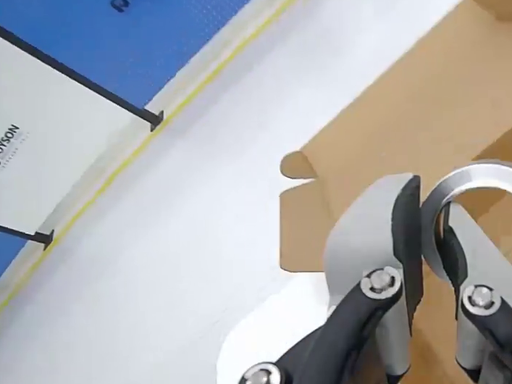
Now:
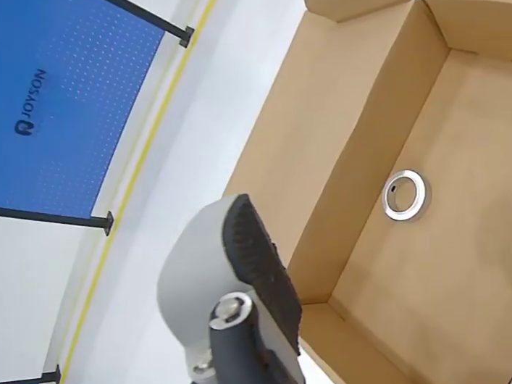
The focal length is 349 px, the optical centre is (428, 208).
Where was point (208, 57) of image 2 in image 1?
[309, 10]
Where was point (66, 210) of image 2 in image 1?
[124, 93]
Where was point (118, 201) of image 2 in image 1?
[174, 105]
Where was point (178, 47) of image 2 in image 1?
out of view
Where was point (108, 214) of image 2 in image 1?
[160, 113]
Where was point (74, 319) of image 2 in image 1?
[86, 195]
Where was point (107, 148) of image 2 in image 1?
[185, 53]
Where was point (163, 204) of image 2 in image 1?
[214, 124]
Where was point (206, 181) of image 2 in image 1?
[263, 119]
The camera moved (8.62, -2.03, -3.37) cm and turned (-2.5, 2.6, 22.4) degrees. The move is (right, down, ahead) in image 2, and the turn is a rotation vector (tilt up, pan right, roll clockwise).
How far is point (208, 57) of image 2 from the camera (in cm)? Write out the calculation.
In image 1: (309, 10)
Lens distortion: too large to triangulate
Estimated depth ≈ 198.2 cm
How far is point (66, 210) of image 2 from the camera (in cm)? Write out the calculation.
In image 1: (124, 93)
Lens distortion: too large to triangulate
Estimated depth ≈ 209.3 cm
